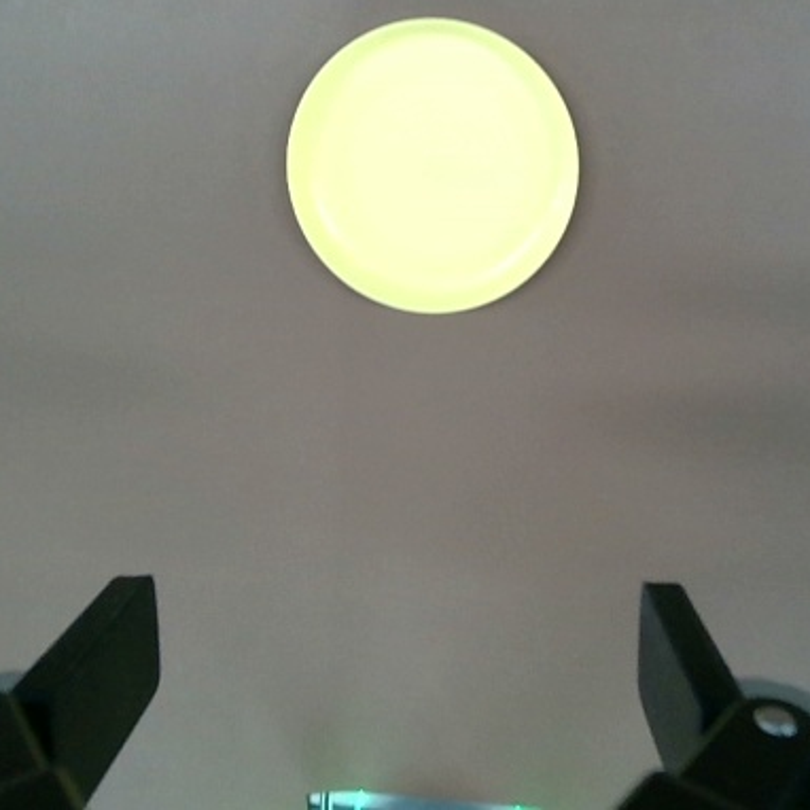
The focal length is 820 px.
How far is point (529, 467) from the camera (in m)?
0.591
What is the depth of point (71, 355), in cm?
58.3
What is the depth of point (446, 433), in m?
0.587
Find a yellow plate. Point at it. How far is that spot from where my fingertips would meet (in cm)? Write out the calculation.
Where the fingertips would meet: pixel (407, 603), depth ≈ 16.4 cm
Yellow plate: pixel (429, 151), depth ≈ 53.4 cm
Ahead = object depth - fingertip depth = 53.4 - 16.4 = 37.0 cm
Right of the fingertips ≈ -1.0 cm
Down from the fingertips ≈ -15.9 cm
Distance = sqrt(ahead^2 + right^2 + down^2) = sqrt(37.0^2 + (-1.0)^2 + (-15.9)^2) = 40.3 cm
